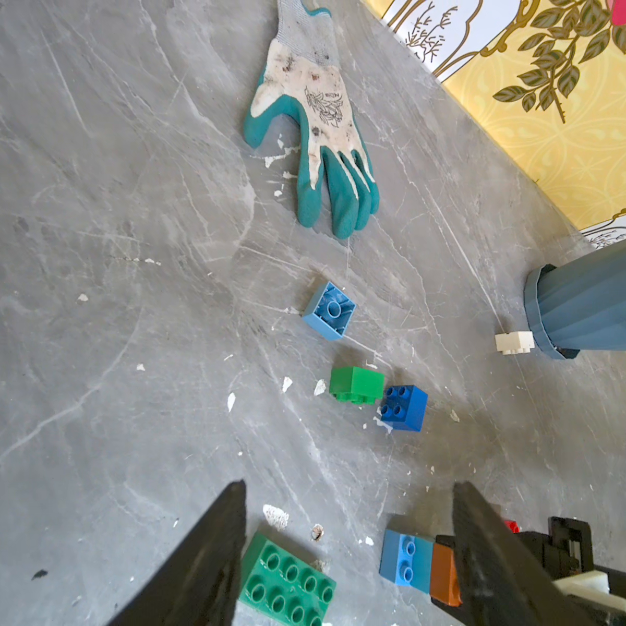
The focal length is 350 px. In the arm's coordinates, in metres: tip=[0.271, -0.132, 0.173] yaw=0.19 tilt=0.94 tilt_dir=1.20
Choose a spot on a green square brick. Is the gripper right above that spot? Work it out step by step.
Green square brick: pixel (357, 385)
Spot straight below the gripper: (193, 450)
Gap right in the image ≈ 0.107 m
Gap up in the image ≈ 0.041 m
Image right, in the arm's axes = (cos(yaw), sin(yaw)) = (cos(0.19), sin(0.19)) = (0.982, 0.189)
Image up, in the arm's axes = (-sin(yaw), cos(yaw)) = (-0.189, 0.982)
Move = gap right · image right + gap up · image up = 0.107 · (0.982, 0.189) + 0.041 · (-0.189, 0.982) = (0.097, 0.060) m
New position = tip + move = (0.271, -0.132) + (0.097, 0.060) = (0.368, -0.072) m
Length of the move = √(0.097² + 0.060²) = 0.114 m
Lined up (within 0.02 m)? 0.114 ≥ 0.02, so no
